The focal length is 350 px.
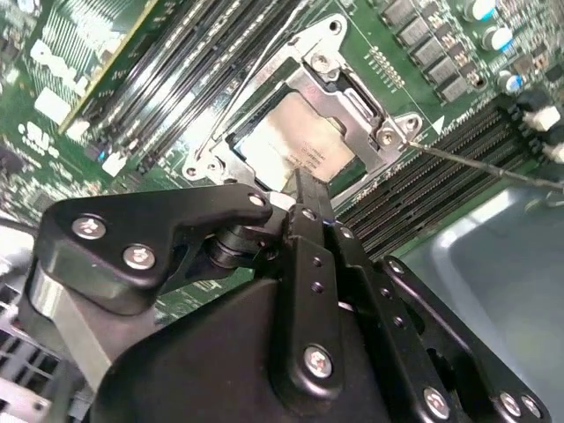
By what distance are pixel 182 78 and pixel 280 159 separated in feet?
0.187

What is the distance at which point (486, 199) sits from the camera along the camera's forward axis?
0.186 metres

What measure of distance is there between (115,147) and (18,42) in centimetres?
5.8

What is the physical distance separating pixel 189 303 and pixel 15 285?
0.119 m

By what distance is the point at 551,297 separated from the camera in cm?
13.8

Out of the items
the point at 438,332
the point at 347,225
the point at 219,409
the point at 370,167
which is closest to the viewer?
the point at 219,409

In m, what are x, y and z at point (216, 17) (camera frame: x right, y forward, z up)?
(-0.026, 0.142, 0.079)

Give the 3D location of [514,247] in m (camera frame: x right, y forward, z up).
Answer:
(0.110, 0.163, -0.018)

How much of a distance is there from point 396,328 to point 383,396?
1.7cm

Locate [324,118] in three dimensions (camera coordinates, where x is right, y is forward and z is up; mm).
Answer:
(20, 158, 41)

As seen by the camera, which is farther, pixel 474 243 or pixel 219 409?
pixel 474 243

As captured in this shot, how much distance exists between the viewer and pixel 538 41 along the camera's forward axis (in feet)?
0.481

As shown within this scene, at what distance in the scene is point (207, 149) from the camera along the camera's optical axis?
170mm

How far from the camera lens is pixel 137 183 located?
0.185 meters

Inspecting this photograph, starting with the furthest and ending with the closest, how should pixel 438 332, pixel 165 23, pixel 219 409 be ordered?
pixel 165 23 > pixel 438 332 > pixel 219 409

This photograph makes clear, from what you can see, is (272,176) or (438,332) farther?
(272,176)

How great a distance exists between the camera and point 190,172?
0.595ft

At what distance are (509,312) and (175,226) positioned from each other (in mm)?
141

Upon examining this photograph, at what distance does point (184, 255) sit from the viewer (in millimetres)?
98

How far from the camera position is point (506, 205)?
0.590ft

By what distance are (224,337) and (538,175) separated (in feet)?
0.591

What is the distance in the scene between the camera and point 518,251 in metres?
0.160

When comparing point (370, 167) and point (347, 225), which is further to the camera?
point (347, 225)
